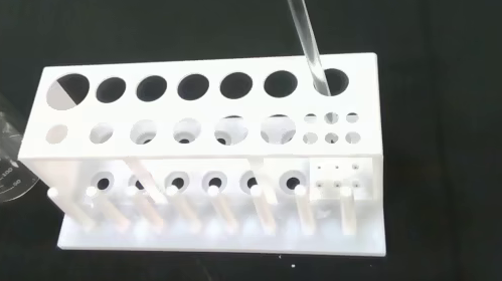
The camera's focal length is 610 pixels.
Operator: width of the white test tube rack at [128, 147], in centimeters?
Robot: Roughly 13cm.
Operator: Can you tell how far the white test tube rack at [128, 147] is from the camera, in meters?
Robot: About 0.38m from the camera.
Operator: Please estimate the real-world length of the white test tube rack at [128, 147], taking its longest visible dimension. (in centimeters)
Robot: My estimate is 22cm.
